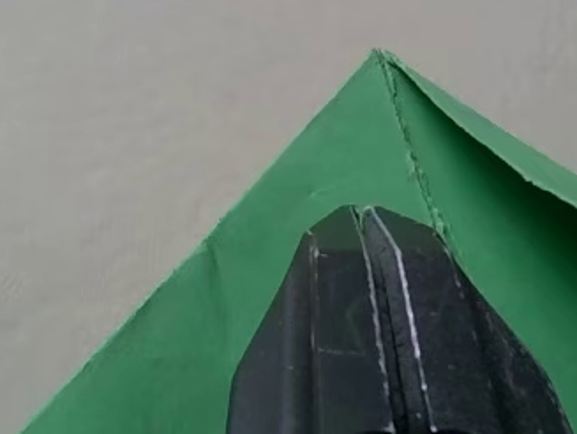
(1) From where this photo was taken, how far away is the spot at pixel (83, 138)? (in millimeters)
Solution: Maybe 108 mm.
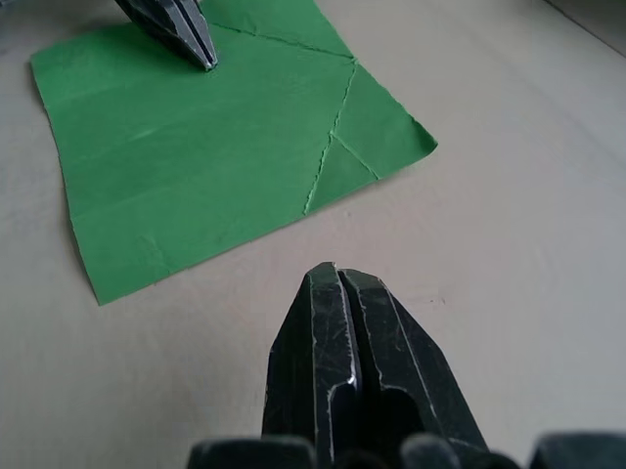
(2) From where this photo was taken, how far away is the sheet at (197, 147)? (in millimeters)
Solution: Maybe 167 mm.
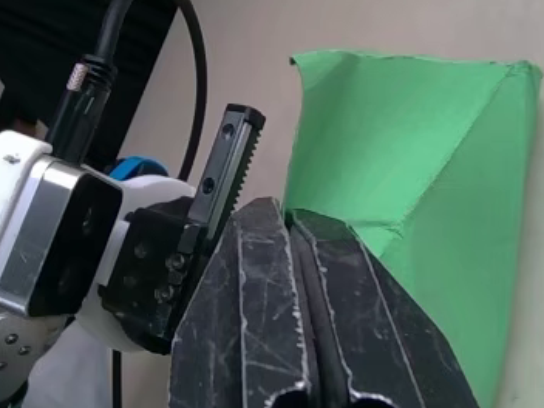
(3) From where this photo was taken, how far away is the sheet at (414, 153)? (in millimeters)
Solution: Maybe 136 mm.
